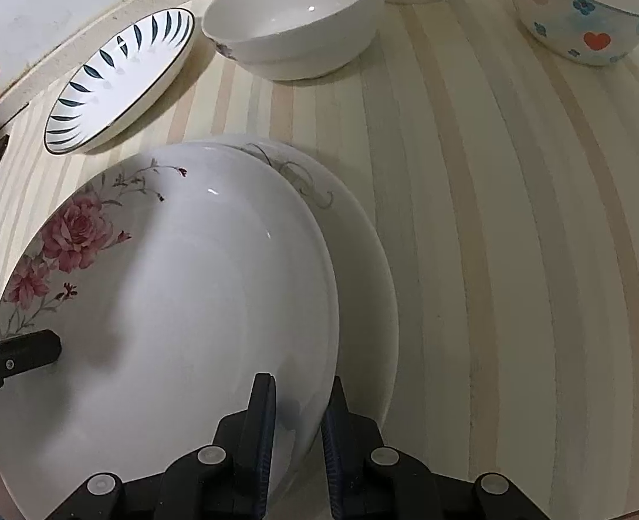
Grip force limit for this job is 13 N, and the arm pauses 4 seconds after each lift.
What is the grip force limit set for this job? 13 N
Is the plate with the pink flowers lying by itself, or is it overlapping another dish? It is overlapping another white plate that sits partly beneath it.
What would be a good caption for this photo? A black gripper reaches for white dishes on a striped tabletop.
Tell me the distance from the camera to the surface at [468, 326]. 15.8 centimetres
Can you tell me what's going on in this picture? A black gripper is positioned at the edge of a floral white plate overlapping another plate, with other patterned dishes nearby on a striped surface.
